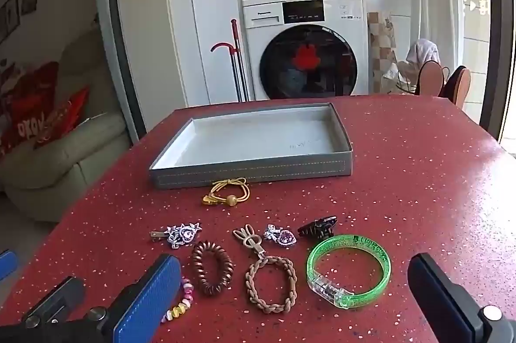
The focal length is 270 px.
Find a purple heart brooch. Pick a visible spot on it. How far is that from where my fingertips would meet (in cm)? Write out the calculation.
Where the fingertips would meet: at (295, 253), depth: about 12.9 cm
Purple heart brooch: at (282, 236), depth: about 26.8 cm
Forward = object depth - fingertip depth = 26.8 - 12.9 = 13.9 cm
Right of the fingertips: about -1.2 cm
Down from the fingertips: about 2.1 cm
Straight-line distance = sqrt(forward^2 + right^2 + down^2) = sqrt(13.9^2 + (-1.2)^2 + 2.1^2) = 14.1 cm
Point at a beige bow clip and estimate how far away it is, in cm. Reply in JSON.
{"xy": [250, 240], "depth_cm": 27.2}
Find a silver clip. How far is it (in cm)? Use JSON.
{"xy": [178, 234], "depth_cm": 28.0}
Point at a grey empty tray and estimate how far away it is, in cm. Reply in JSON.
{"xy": [252, 175], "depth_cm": 35.8}
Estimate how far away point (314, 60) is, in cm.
125.5
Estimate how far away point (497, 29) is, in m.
0.701
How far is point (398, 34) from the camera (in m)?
1.257
